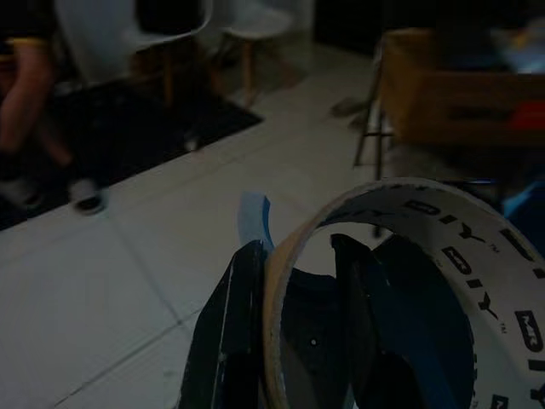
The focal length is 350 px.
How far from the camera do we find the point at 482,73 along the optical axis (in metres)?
0.777

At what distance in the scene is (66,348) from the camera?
0.897 m

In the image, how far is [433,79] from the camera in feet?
2.559

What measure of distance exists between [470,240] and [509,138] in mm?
921

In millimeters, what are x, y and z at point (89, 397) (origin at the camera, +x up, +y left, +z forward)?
(-460, 428, 811)

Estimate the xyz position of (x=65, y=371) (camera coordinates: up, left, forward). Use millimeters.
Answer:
(-421, 510, 857)

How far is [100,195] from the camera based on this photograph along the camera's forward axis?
1.321 metres

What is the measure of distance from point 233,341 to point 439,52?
3.318 ft

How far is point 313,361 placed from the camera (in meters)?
0.099

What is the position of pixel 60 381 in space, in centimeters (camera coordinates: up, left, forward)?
(-43.7, 51.4, 83.9)

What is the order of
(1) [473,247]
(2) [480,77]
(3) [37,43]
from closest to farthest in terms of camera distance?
(1) [473,247]
(2) [480,77]
(3) [37,43]

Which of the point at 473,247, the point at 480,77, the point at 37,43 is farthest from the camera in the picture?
the point at 37,43

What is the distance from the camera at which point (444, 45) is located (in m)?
0.869

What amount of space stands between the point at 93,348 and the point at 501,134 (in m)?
1.145

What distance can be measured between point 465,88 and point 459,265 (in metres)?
0.829

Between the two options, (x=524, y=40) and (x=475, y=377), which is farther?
(x=524, y=40)

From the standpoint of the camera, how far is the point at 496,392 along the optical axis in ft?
0.301

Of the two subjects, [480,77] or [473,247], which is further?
[480,77]

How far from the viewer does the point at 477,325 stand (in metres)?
0.096

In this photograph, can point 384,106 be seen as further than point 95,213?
No

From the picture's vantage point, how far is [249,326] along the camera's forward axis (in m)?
0.067

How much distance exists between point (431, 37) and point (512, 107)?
0.283 m
